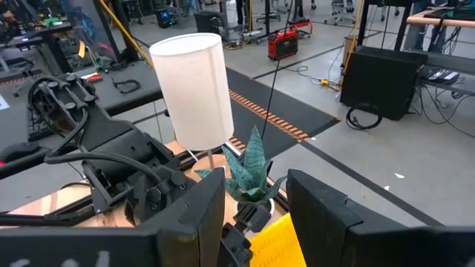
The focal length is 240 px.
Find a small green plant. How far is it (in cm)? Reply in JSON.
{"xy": [252, 172], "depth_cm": 53.1}
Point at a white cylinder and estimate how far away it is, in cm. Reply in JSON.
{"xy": [192, 90], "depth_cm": 51.3}
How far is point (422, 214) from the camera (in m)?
1.448
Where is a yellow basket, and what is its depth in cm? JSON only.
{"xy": [278, 241], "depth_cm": 37.7}
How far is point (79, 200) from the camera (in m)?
0.719
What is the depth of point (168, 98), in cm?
54.3
